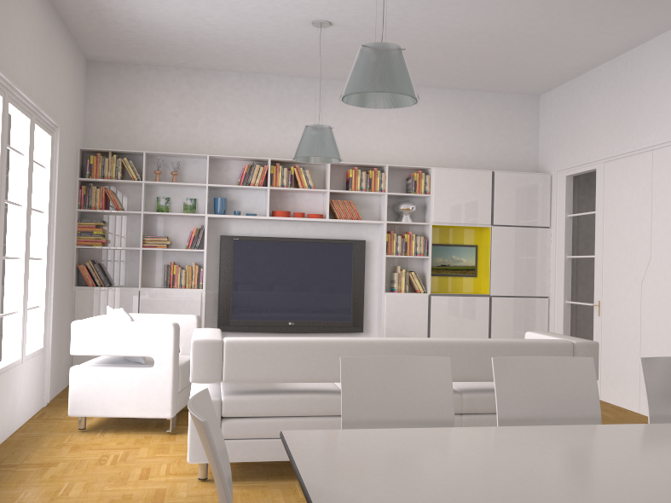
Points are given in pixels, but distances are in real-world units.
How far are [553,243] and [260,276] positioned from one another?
11.3 ft

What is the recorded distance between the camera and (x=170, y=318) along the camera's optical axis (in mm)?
6658

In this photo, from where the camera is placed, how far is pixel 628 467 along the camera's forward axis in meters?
2.22

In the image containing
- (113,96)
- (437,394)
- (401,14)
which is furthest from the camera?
(113,96)

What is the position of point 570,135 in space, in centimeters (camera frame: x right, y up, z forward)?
(268, 131, 848)

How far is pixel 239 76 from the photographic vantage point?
28.7ft

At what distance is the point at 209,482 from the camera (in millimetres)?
4536

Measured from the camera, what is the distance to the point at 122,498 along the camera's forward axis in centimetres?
420

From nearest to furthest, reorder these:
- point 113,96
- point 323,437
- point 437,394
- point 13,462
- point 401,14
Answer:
point 323,437
point 437,394
point 13,462
point 401,14
point 113,96

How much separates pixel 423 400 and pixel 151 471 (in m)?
2.33

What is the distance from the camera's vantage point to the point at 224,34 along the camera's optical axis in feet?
24.0

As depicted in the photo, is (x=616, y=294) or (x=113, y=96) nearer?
(x=616, y=294)

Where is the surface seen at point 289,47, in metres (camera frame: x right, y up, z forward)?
(-0.46, 2.06, 7.64)

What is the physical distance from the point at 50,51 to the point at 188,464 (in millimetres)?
3792

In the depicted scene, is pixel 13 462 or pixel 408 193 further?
pixel 408 193

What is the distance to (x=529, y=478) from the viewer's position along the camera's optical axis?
2.08 meters

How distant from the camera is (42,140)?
21.6 ft

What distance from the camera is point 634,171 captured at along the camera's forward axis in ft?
23.5

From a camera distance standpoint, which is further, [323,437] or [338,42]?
[338,42]

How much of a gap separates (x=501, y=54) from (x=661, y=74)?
5.17 ft

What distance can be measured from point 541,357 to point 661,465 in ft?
3.49

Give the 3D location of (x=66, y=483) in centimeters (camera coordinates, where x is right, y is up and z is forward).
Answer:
(-155, -135, 446)

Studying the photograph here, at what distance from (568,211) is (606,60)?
5.75ft
